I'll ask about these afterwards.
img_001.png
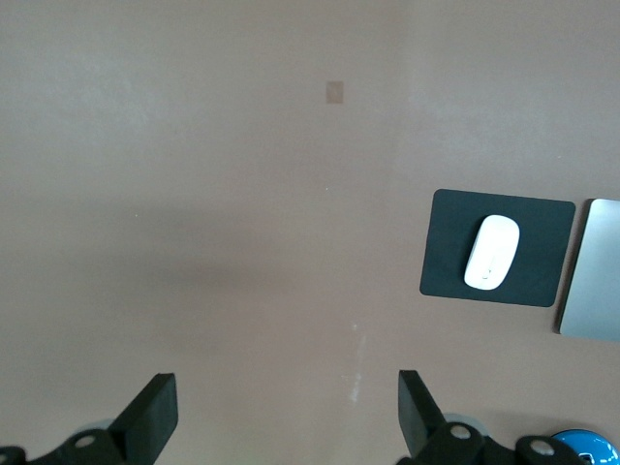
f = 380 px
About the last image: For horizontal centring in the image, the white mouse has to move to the left.
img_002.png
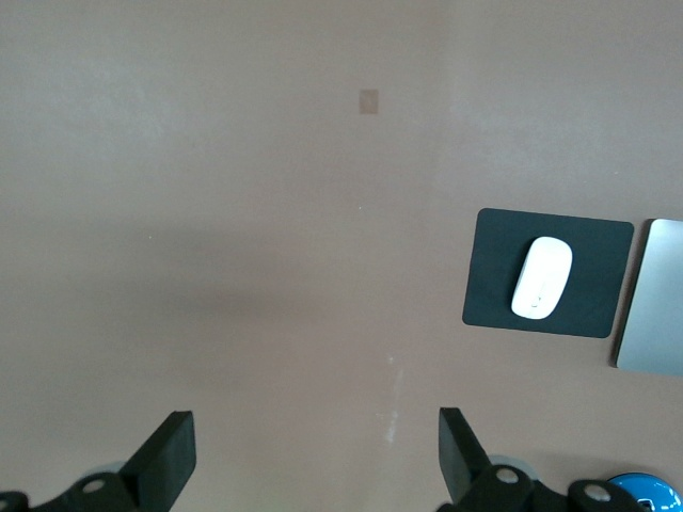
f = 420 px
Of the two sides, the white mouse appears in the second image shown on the right.
